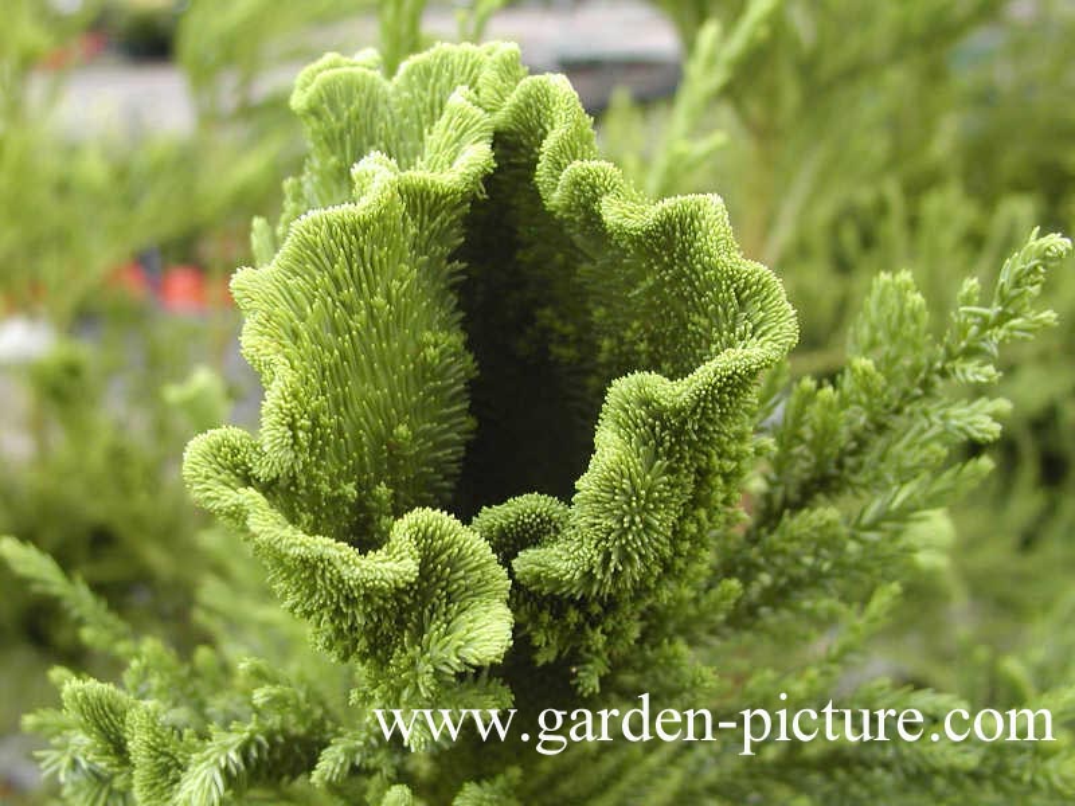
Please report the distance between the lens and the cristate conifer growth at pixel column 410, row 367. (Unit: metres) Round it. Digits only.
0.27
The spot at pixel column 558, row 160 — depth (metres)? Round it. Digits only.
0.27
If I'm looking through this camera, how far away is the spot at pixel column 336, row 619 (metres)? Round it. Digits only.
0.26
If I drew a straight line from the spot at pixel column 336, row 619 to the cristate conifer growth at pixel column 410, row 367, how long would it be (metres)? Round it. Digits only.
0.05
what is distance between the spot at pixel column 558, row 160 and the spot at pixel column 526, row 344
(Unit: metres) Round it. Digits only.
0.04
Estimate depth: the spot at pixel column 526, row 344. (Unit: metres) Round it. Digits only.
0.29
